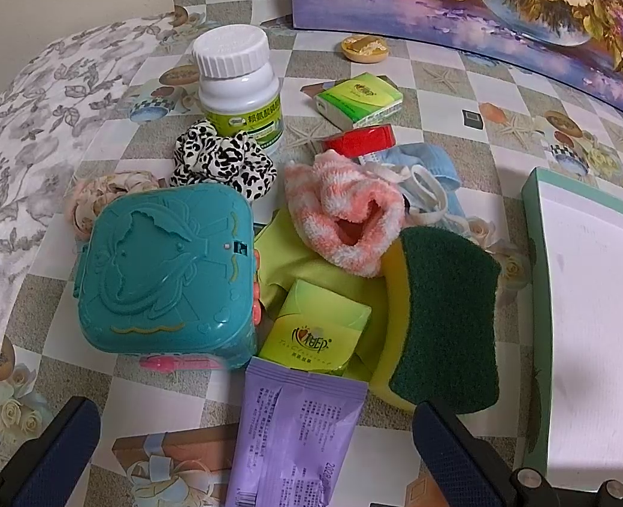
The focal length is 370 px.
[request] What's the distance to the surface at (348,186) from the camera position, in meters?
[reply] 0.190 m
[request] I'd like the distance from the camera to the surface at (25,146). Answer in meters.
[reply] 0.322 m
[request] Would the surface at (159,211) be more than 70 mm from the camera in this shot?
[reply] Yep
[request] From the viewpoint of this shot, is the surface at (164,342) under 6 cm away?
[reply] Nope
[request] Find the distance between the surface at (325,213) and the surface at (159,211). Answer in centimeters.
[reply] 9.1 cm
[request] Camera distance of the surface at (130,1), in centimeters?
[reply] 44.7 cm
